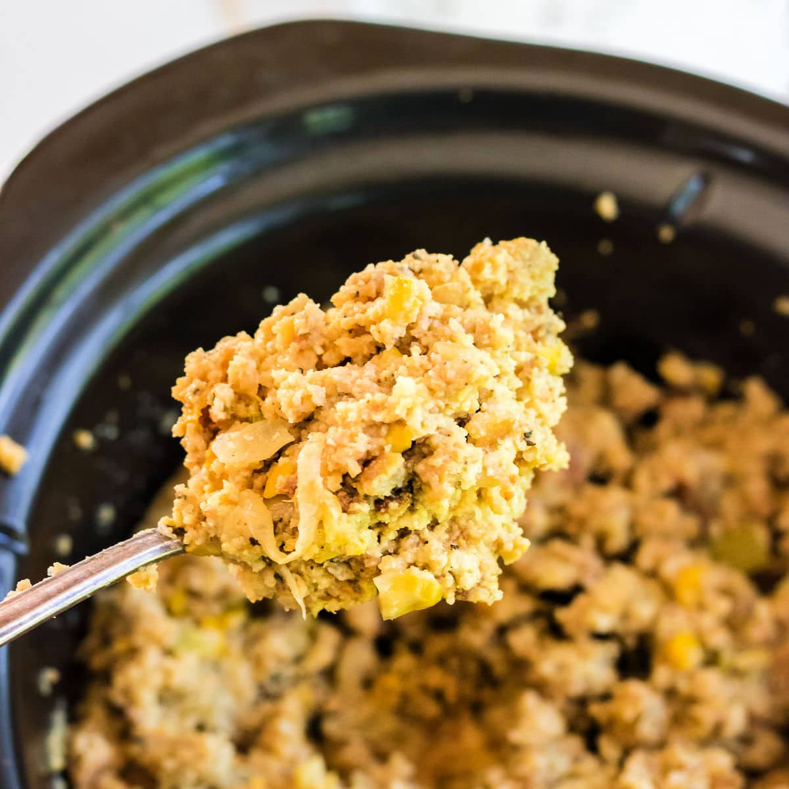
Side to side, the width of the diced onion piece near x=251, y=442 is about 0.7 cm.
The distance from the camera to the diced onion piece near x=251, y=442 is 23.2 cm.
